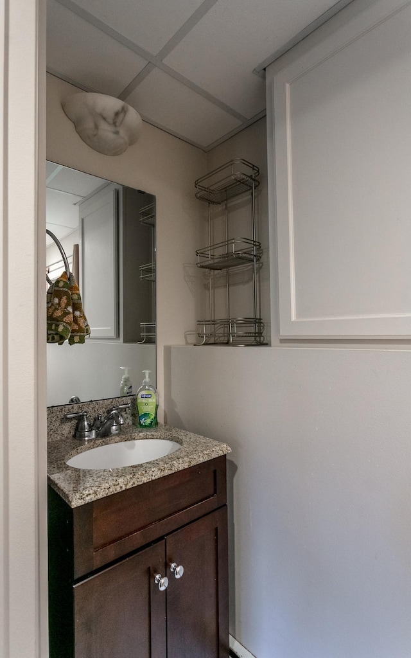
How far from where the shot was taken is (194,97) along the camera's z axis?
143 centimetres

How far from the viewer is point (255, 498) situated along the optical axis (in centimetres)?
124

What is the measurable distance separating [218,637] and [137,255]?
4.88ft

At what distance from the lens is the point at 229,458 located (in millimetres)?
1332

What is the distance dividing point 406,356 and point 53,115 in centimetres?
149

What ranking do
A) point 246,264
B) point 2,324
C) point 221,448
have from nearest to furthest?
1. point 2,324
2. point 221,448
3. point 246,264

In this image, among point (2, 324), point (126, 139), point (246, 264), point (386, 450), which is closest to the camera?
point (2, 324)

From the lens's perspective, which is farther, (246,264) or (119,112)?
(246,264)

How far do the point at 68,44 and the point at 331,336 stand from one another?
134 centimetres

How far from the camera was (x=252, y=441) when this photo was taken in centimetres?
124

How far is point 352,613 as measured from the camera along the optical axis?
3.23 feet

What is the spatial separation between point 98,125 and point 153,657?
1.79m

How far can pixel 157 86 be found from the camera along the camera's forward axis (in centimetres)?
136

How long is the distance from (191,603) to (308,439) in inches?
25.3

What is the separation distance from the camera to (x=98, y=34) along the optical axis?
1.13 meters

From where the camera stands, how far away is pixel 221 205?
1783mm

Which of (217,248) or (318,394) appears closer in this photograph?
(318,394)

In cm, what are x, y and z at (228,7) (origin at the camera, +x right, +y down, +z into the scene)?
(7, -100, 104)

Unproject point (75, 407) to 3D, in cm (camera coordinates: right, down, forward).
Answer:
(-52, 31, 133)

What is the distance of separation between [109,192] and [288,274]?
2.76 feet

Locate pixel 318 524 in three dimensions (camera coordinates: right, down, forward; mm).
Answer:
(359, 617, 1061)

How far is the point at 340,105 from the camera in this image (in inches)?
42.2

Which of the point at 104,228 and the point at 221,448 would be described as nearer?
the point at 221,448
